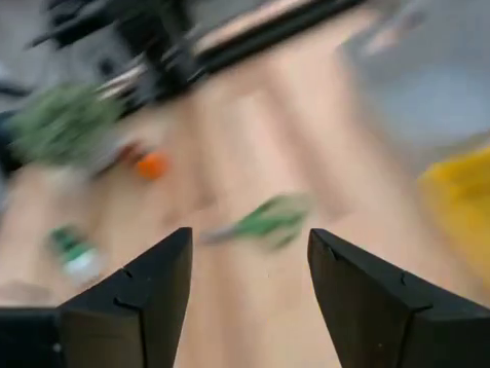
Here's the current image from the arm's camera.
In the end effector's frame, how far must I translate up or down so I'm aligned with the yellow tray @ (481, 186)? Down 4.2 cm.
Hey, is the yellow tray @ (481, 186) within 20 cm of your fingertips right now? No.
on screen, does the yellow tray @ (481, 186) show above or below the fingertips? Above.
